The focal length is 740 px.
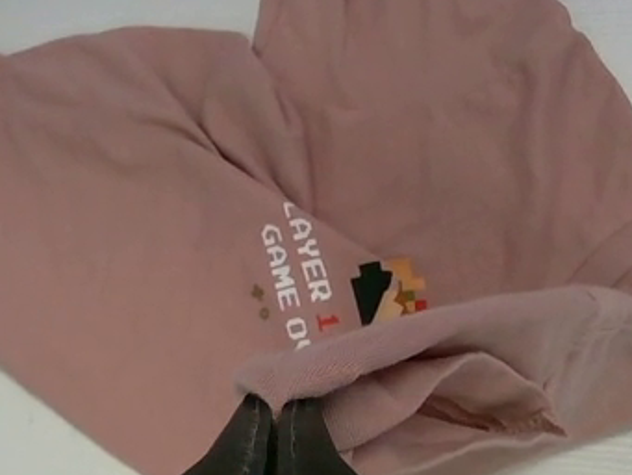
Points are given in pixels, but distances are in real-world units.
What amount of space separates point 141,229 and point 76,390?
11.8 cm

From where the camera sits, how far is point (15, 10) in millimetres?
570

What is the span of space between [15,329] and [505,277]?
335mm

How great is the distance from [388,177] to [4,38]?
318mm

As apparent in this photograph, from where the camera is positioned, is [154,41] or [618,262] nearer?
[618,262]

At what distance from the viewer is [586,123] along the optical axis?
0.45 metres

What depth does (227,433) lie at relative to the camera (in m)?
0.12

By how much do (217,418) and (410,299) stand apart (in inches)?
5.68

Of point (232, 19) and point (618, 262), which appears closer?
point (618, 262)

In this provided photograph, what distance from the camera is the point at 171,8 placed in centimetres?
53.8

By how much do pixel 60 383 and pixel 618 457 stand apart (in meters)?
0.36

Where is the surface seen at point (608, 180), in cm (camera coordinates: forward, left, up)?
(44.0, -17.4, 3.3)

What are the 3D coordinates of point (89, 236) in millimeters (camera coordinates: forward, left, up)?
(511, 157, 0)

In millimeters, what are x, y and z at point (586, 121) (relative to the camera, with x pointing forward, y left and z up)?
(452, -163, 69)

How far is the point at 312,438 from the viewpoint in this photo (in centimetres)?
11.4

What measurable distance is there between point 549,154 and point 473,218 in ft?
0.19

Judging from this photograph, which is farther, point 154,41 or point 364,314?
point 154,41

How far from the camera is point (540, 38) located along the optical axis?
47.0 centimetres

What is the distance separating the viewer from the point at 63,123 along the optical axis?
1.755 ft

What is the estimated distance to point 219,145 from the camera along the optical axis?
504 millimetres

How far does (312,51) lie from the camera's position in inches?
19.84
